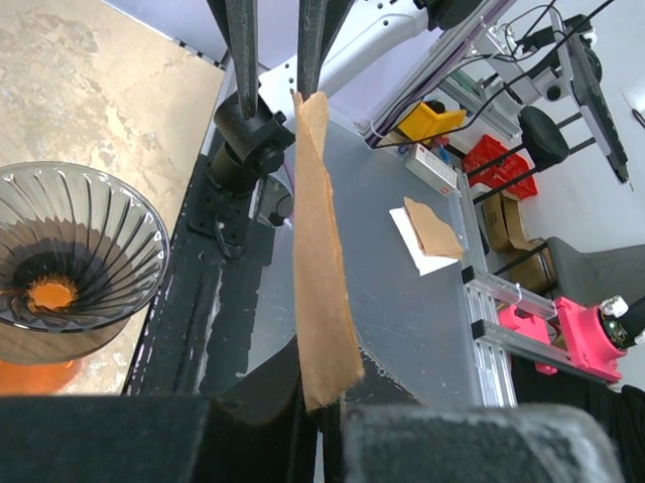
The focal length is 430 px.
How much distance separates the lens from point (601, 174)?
2486 millimetres

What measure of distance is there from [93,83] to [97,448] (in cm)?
64.0

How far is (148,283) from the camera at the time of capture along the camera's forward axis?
270mm

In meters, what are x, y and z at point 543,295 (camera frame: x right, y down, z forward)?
(1.149, 0.280, 2.159)

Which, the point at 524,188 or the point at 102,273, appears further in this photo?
the point at 524,188

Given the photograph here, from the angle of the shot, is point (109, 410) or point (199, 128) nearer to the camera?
point (109, 410)

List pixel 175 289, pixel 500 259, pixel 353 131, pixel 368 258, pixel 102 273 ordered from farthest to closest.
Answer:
pixel 500 259 > pixel 353 131 > pixel 368 258 > pixel 175 289 > pixel 102 273

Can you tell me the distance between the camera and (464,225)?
0.898m

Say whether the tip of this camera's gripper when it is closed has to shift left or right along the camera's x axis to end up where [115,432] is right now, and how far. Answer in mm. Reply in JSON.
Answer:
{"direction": "left", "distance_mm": 19}

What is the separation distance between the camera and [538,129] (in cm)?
188.3

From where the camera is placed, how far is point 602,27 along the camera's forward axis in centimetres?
214.8

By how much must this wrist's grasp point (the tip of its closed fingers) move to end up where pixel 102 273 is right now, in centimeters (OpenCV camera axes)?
(-15.3, -0.5, 15.8)

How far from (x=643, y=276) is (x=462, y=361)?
190.6 centimetres

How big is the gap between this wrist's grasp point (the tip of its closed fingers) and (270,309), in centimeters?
39.5

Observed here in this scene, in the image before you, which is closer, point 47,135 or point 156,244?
point 156,244

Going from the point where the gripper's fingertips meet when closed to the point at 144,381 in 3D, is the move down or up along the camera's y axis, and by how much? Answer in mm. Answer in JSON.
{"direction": "down", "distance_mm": 107}

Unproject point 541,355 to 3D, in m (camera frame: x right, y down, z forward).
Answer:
(0.414, 0.216, 0.784)

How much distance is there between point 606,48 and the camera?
2.237m

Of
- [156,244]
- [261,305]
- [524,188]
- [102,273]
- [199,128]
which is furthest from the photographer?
[524,188]

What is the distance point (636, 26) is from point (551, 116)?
0.637 metres

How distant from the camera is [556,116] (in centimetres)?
219.1

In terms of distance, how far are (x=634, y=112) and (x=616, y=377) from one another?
2306 millimetres

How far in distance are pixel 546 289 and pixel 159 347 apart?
7.086 feet

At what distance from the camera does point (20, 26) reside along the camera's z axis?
0.552 meters

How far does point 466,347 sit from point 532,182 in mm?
2516

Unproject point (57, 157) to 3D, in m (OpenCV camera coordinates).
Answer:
(-0.287, -0.092, 0.492)

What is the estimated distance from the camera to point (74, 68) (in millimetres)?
564
